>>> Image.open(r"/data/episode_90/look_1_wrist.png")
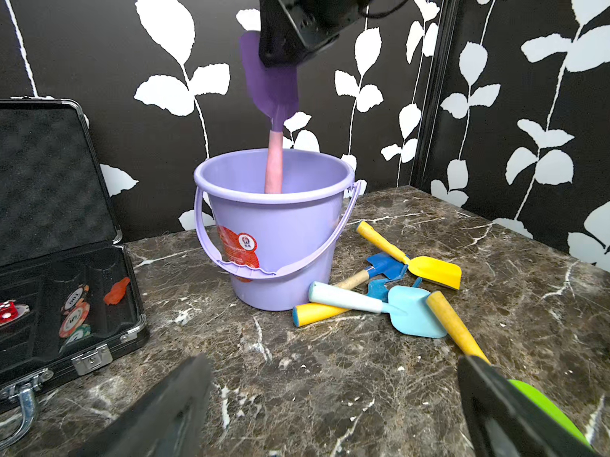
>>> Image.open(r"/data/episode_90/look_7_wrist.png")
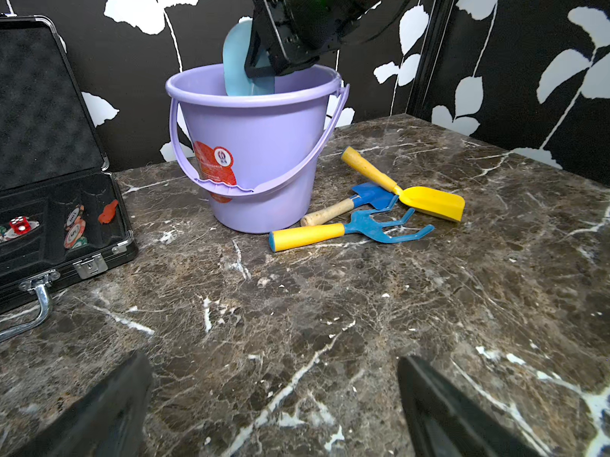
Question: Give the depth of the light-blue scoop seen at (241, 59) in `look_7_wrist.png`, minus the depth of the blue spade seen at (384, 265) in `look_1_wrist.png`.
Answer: -17 cm.

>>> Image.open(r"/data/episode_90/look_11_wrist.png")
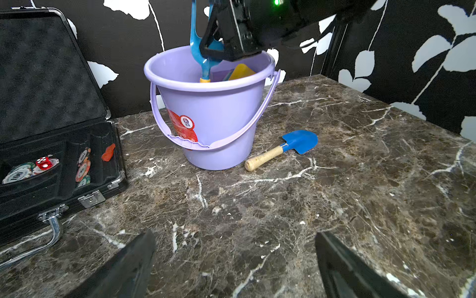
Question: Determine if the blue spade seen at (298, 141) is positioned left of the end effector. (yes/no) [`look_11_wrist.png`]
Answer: No.

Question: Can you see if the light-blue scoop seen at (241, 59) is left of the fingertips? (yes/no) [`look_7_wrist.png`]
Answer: Yes.

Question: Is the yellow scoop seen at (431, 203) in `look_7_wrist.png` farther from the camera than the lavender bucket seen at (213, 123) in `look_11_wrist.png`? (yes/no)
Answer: Yes.

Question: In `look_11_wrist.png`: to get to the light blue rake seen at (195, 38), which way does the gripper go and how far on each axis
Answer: Left: 6 cm, then up: 11 cm, then forward: 22 cm.

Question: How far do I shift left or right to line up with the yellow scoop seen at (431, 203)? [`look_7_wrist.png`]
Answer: Right: 24 cm.

